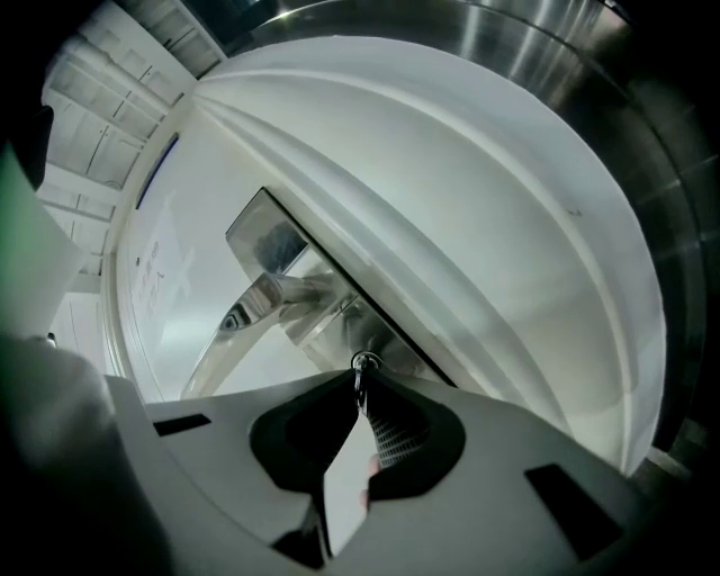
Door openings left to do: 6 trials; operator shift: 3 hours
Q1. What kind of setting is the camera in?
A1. indoors, facing a door

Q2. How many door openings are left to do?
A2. 6 trials

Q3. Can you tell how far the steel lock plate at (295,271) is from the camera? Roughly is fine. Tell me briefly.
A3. 133 mm from the camera.

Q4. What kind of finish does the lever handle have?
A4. shiny, reflective metal

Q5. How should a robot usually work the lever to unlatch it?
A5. grip it and turn it down

